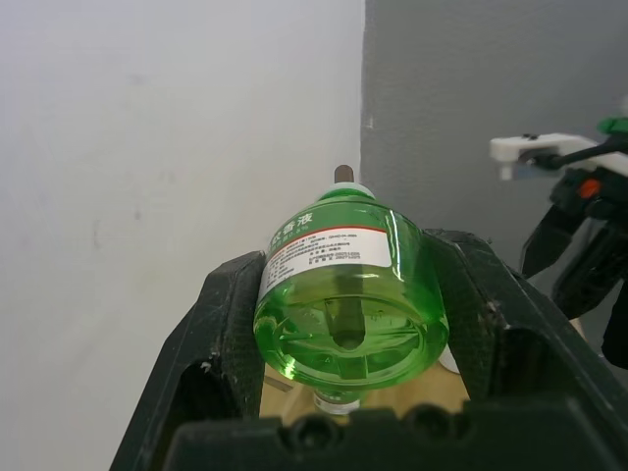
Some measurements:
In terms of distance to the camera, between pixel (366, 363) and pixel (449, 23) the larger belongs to pixel (449, 23).
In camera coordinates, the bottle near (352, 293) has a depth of 7.9 centimetres.
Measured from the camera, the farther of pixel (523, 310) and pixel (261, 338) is pixel (261, 338).
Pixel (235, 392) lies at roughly 6.7 centimetres from the camera.
